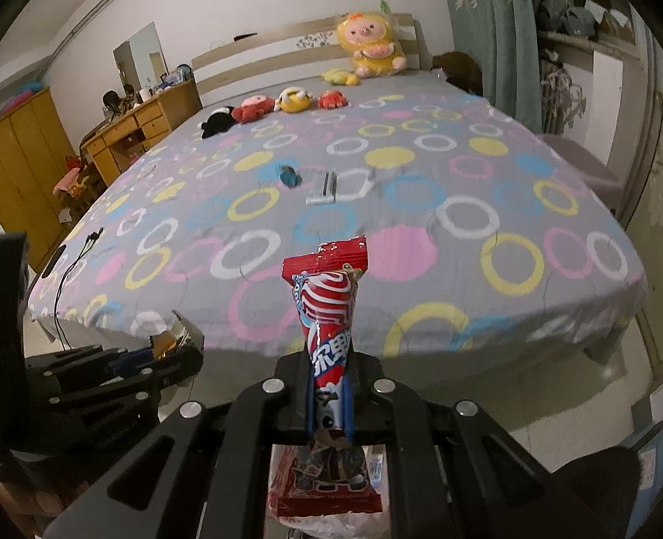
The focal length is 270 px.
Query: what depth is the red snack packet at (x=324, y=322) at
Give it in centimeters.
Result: 9.8 centimeters
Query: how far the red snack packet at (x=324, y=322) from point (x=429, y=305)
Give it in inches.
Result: 8.4 inches
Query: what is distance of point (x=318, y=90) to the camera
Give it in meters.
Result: 1.258 meters
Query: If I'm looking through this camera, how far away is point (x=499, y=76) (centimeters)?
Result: 81.7 centimeters
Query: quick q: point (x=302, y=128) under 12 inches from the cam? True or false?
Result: false
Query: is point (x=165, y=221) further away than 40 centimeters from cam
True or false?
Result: true
